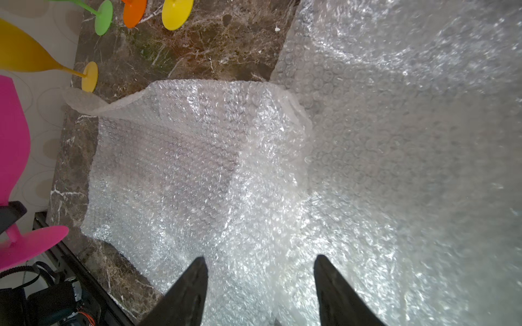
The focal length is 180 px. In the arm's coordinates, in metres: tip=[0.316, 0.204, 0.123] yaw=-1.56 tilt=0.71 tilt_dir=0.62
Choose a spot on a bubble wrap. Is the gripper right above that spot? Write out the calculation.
Bubble wrap: pixel (403, 75)
Spot straight below the gripper: (303, 226)
Gap right in the image ≈ 0.083 m
Gap up in the image ≈ 0.120 m
Image right, in the arm's axes = (cos(yaw), sin(yaw)) = (cos(-1.56), sin(-1.56)) = (0.011, -1.000)
Image up, in the arm's axes = (-sin(yaw), cos(yaw)) = (1.000, 0.011)
Move = gap right · image right + gap up · image up = 0.083 · (0.011, -1.000) + 0.120 · (1.000, 0.011) = (0.121, -0.082) m
New position = tip + move = (0.316, 0.204) + (0.121, -0.082) = (0.437, 0.122) m
Distance to move = √(0.121² + (-0.082)²) = 0.146 m
Lined up (within 0.02 m)? 0.146 ≥ 0.02, so no
